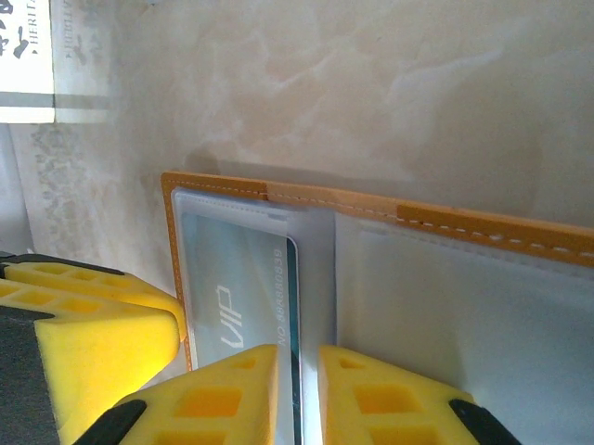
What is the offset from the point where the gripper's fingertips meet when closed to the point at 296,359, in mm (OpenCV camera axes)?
(-1, 0, 3)

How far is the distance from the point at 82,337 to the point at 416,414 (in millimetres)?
86

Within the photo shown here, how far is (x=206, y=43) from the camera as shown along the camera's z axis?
120mm

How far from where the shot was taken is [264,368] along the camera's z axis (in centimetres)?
7.6

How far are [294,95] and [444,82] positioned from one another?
40mm

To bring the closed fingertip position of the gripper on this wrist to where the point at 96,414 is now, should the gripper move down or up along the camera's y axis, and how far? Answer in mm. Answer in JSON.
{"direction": "down", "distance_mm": 17}

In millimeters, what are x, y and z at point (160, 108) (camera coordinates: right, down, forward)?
(-58, -50, 153)

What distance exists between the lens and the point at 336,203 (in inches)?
3.47

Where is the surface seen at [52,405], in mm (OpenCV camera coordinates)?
(-63, 46, 93)

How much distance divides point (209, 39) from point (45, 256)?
106 mm

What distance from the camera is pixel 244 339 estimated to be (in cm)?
11.1

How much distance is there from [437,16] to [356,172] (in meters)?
0.034

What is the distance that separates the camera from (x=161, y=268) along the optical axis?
184 mm

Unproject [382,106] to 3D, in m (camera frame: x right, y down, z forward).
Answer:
(0.018, -0.026, 0.077)

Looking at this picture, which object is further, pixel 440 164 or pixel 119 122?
pixel 119 122

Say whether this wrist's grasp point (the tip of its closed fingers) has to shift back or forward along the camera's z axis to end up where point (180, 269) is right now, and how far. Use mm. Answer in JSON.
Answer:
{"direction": "forward", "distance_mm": 42}

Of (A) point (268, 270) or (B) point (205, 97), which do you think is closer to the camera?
(A) point (268, 270)

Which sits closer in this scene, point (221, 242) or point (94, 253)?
point (221, 242)

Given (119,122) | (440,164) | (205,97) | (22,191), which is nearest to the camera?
(440,164)

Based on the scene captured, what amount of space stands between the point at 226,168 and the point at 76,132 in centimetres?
19.0

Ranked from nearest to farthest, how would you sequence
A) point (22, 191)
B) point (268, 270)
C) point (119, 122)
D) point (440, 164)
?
point (440, 164)
point (268, 270)
point (119, 122)
point (22, 191)

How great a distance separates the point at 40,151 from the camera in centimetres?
36.9

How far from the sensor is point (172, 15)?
0.132 metres

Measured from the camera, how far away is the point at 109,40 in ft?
0.593

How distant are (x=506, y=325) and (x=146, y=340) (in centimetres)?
9.7

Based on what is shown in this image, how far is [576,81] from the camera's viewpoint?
5.3 cm

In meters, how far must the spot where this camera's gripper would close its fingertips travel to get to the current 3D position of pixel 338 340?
0.012
